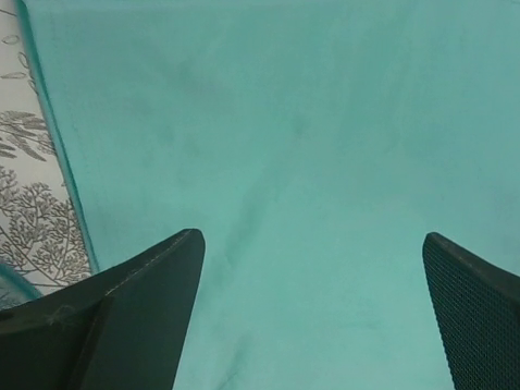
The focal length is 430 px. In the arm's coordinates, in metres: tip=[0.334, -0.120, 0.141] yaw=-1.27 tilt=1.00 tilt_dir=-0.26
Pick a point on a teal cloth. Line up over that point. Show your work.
Teal cloth: at (316, 125)
Going straight down, the gripper lands at: (174, 206)
Offset right in the picture ≈ 0.101 m
Offset up in the picture ≈ 0.050 m
Picture right, in the arm's axes = (cos(yaw), sin(yaw)) = (cos(-1.27), sin(-1.27)) = (0.296, -0.955)
Picture up, in the arm's axes = (-sin(yaw), cos(yaw)) = (0.955, 0.296)
Move = offset right × picture right + offset up × picture up = 0.101 × (0.296, -0.955) + 0.050 × (0.955, 0.296) = (0.078, -0.082) m
New position = tip + move = (0.334, -0.120) + (0.078, -0.082) = (0.412, -0.202) m
Length of the move = √(0.078² + (-0.082)²) = 0.113 m
Lined up to begin with (within 0.02 m)? 0.113 ≥ 0.02, so no
